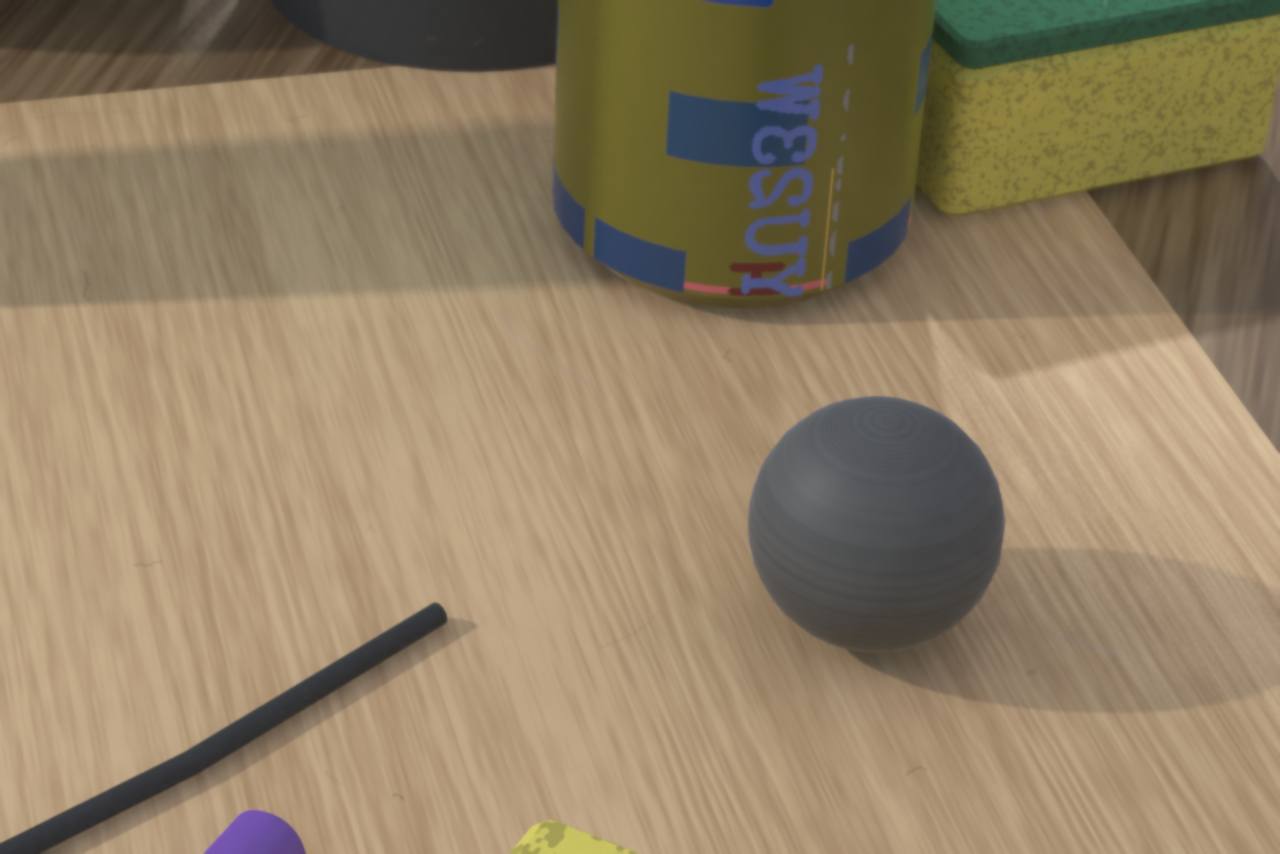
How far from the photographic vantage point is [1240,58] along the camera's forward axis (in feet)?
1.925

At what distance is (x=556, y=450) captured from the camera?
0.516 meters

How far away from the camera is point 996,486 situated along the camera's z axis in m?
0.464

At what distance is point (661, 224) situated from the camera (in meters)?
0.540

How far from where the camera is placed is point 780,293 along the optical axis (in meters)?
0.546

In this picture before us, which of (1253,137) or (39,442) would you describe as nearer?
(39,442)

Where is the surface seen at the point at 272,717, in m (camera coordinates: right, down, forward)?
(-0.055, 0.043, 0.453)

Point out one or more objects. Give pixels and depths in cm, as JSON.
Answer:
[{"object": "ball", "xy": [876, 524], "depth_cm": 45.0}]

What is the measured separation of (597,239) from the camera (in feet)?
1.809

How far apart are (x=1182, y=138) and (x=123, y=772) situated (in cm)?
25.7

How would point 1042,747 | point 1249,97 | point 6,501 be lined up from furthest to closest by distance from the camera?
point 1249,97 → point 6,501 → point 1042,747

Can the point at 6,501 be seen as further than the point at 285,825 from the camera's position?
Yes

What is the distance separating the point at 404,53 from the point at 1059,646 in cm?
21.2

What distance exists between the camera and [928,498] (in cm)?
45.2

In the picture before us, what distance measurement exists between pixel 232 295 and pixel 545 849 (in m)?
0.184

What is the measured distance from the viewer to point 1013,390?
53.6cm

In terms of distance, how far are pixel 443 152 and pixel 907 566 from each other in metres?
0.179

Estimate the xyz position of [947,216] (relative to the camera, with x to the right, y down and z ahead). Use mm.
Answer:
(59, -41, 583)
